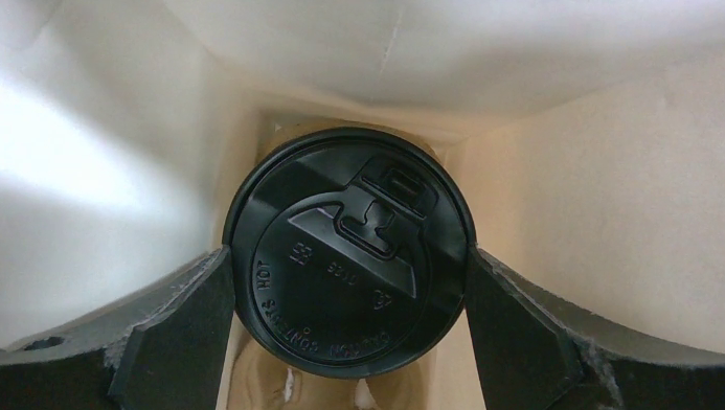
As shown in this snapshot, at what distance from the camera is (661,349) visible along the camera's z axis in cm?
7.0

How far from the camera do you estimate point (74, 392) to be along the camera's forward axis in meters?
0.06

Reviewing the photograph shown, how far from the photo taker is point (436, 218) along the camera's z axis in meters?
0.14

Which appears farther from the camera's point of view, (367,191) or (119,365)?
(367,191)

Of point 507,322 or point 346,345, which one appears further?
point 346,345

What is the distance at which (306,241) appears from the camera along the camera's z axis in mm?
138

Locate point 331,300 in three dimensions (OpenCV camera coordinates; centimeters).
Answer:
(-1.0, 3.0, 14.0)

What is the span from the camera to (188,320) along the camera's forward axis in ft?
0.33

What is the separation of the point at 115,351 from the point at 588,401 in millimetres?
75

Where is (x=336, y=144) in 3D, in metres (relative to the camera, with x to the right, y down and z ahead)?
(-0.008, -0.018, 0.137)

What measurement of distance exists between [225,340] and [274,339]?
16 mm

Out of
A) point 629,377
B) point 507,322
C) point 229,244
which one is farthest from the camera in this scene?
point 229,244

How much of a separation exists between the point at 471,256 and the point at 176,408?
8.9 cm

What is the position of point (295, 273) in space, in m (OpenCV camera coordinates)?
(-0.021, 0.021, 0.139)

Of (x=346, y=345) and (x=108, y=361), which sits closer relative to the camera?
(x=108, y=361)

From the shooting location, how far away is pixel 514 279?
0.11 metres

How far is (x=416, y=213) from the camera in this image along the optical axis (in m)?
0.14

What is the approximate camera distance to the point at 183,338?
99mm

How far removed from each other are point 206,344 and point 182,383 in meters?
0.02

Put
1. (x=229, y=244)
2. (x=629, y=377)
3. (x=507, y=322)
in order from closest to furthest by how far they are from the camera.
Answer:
1. (x=629, y=377)
2. (x=507, y=322)
3. (x=229, y=244)

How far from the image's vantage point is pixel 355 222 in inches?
5.49

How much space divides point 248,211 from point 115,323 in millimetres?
57
